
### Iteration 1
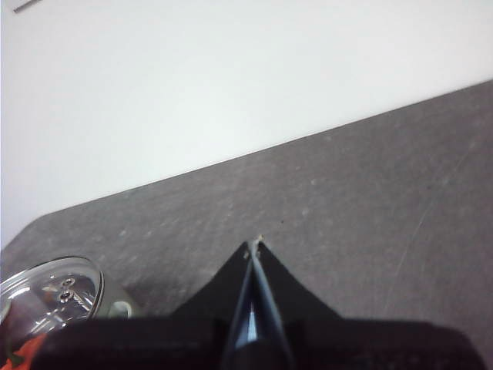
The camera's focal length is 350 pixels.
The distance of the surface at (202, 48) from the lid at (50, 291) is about 52.9 centimeters.
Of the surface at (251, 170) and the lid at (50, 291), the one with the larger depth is the surface at (251, 170).
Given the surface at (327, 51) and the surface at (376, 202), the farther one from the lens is the surface at (327, 51).

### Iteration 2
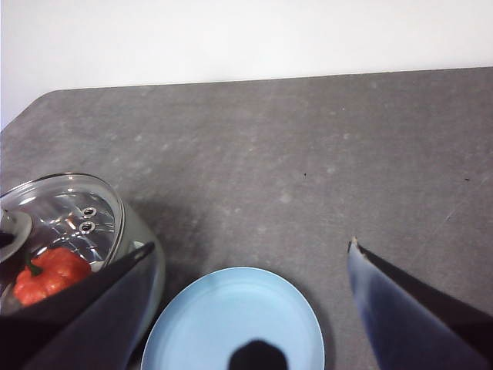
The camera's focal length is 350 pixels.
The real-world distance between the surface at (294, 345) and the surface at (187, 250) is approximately 20.3 centimeters.
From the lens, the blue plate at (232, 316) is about 41.9 centimeters away.
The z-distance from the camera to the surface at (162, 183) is 61.5 centimeters.

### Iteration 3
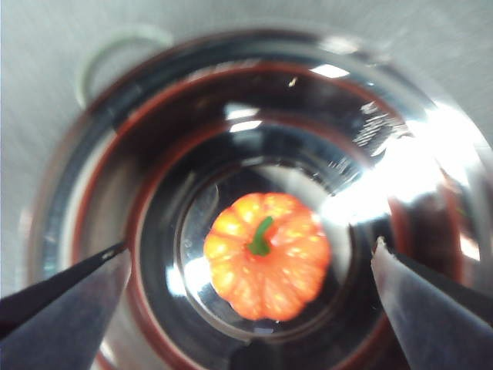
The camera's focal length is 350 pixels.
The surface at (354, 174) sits 25.0 centimeters from the camera.

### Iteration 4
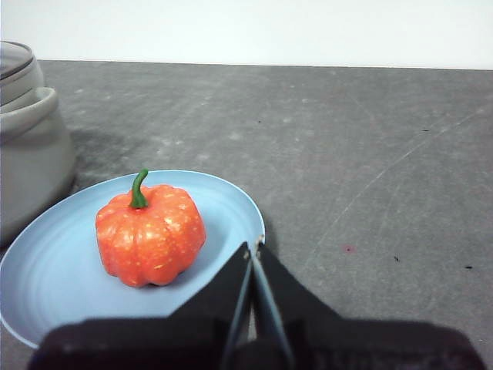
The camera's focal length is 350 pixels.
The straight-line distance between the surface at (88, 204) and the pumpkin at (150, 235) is 13.0 centimeters.
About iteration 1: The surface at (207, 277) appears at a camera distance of 53.3 centimeters.
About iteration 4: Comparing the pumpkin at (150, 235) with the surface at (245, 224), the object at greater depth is the surface at (245, 224).
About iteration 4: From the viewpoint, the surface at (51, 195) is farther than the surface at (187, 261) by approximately 6.7 centimeters.
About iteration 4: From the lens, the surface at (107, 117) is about 54.5 centimeters away.
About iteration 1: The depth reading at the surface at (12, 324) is 43.7 centimeters.
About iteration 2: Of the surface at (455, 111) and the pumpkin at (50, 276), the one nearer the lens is the pumpkin at (50, 276).
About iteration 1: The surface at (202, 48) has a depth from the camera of 73.0 centimeters.
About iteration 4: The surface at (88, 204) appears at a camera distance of 33.3 centimeters.
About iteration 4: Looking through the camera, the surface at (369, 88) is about 60.4 centimeters away.
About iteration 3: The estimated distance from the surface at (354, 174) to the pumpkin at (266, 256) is 9.8 centimeters.
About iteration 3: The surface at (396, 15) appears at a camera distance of 35.0 centimeters.
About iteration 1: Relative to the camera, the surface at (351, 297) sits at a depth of 41.0 centimeters.
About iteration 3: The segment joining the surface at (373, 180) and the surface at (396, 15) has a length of 21.0 centimeters.
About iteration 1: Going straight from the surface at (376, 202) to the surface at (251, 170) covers 30.9 centimeters.
